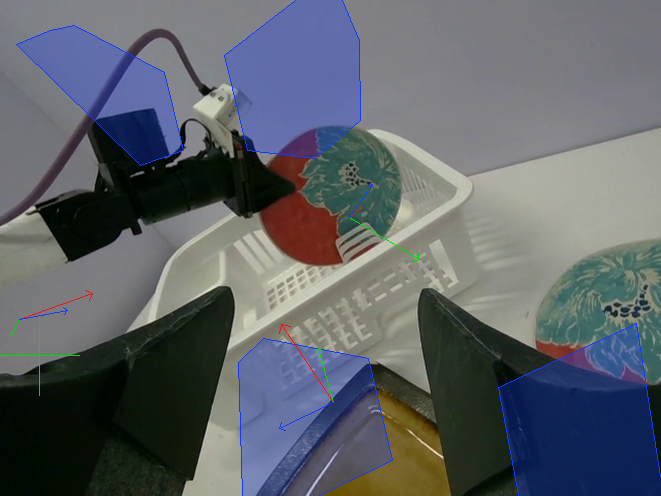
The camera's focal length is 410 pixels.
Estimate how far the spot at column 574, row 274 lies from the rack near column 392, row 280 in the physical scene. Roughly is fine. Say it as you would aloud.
nineteen centimetres
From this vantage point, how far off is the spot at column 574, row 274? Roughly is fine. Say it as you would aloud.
forty-one centimetres
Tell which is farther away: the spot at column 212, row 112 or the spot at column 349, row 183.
the spot at column 349, row 183
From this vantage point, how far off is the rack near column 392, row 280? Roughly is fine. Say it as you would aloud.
forty-three centimetres
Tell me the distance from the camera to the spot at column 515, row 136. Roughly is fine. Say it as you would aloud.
sixty-one centimetres
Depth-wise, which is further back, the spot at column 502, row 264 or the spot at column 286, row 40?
the spot at column 286, row 40
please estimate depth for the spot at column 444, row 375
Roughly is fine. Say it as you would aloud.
eleven centimetres
